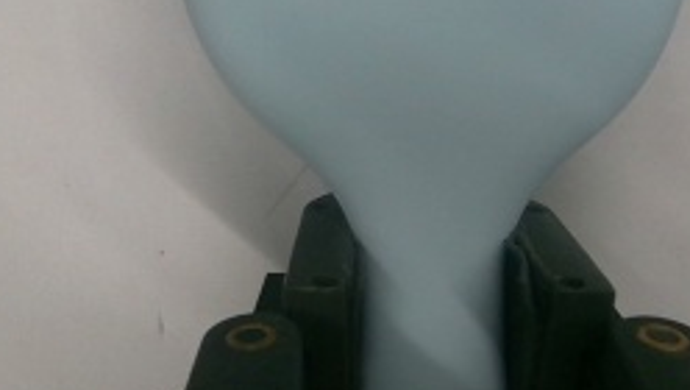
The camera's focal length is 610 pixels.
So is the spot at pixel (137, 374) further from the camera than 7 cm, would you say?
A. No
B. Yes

B

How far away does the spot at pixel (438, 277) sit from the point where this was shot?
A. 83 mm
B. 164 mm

A

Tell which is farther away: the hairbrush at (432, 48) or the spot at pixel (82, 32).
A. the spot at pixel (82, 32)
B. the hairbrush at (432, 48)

A

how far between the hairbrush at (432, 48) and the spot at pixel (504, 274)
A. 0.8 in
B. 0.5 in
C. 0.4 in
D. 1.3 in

D

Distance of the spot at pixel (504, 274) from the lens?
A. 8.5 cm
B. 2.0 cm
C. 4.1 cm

A

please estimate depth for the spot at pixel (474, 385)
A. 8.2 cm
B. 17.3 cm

A

